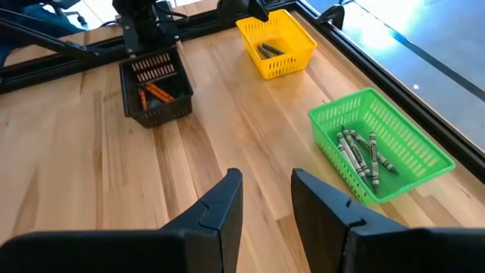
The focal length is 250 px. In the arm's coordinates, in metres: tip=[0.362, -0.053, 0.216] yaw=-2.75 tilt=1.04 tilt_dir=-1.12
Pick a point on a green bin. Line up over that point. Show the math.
Green bin: at (379, 152)
Going straight down, the gripper lands: below the image
Gap right in the image ~ 0.162 m
Gap up in the image ~ 0.156 m
Image right, in the arm's axes = (cos(yaw), sin(yaw)) = (cos(-2.75), sin(-2.75)) = (-0.924, -0.382)
Image up, in the arm's axes = (-sin(yaw), cos(yaw)) = (0.382, -0.924)
Move = gap right * image right + gap up * image up = 0.162 * (-0.924, -0.382) + 0.156 * (0.382, -0.924) = (-0.090, -0.206) m
Goal = tip + move = (0.362, -0.053) + (-0.090, -0.206) = (0.272, -0.259) m
Length of the move = sqrt((-0.090)**2 + (-0.206)**2) = 0.225 m
Lined up before the move (within 0.02 m)? 0.225 >= 0.02, so no
